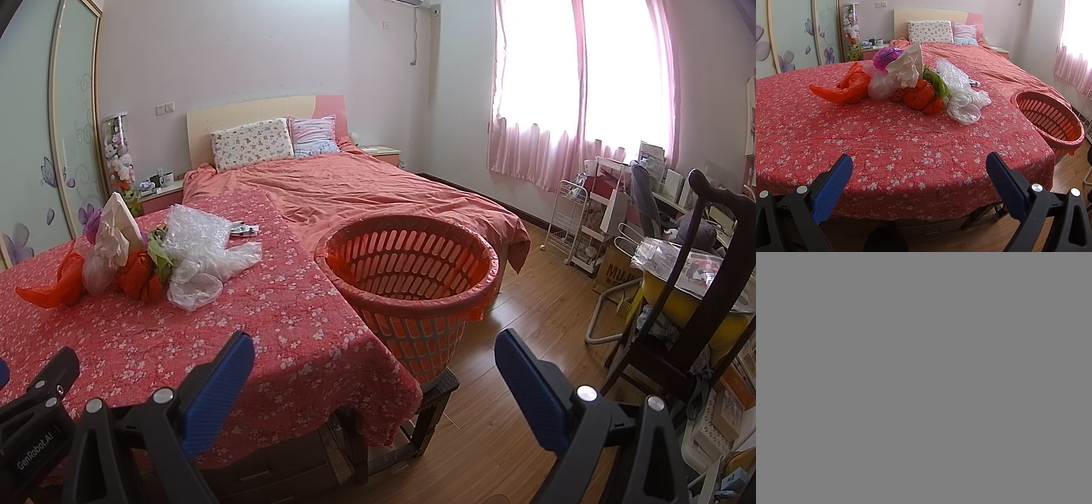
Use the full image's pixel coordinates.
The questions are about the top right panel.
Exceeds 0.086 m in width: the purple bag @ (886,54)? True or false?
False
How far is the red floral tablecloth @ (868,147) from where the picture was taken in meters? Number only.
0.238
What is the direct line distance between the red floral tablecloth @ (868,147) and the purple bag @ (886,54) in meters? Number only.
0.197
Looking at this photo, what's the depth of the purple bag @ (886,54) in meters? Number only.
0.326
